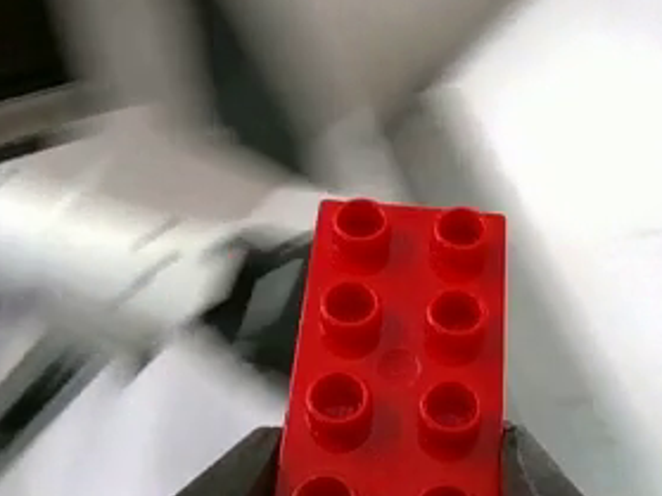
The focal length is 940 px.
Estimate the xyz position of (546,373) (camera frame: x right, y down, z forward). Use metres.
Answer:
(0.123, 0.072, 0.520)

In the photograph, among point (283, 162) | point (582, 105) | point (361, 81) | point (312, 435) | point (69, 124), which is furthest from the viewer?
point (361, 81)

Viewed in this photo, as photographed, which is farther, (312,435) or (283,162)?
(283,162)

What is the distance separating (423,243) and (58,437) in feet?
2.854

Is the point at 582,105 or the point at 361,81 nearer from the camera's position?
the point at 582,105

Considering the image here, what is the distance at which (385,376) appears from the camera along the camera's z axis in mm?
137

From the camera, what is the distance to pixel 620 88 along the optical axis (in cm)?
58.6

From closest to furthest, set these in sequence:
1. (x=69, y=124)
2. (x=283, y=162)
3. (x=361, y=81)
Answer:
(x=283, y=162) < (x=69, y=124) < (x=361, y=81)

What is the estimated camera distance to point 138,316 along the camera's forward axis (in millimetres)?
520

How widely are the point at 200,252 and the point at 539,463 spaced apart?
40.2 cm

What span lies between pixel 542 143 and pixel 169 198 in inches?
9.78

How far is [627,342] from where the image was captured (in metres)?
0.484

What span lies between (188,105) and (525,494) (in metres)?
0.151

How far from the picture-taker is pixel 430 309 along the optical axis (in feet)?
0.457

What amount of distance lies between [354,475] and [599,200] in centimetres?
45.7

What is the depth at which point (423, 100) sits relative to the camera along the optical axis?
0.761 m

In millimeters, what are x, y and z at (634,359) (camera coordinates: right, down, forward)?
(160, 59, 476)

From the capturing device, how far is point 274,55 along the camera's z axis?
0.652 feet

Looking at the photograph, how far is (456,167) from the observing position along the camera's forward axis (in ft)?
2.229

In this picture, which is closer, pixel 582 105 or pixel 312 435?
pixel 312 435

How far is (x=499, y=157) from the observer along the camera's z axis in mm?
647

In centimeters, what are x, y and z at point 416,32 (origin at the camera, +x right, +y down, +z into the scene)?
(7.1, -17.4, 76.9)
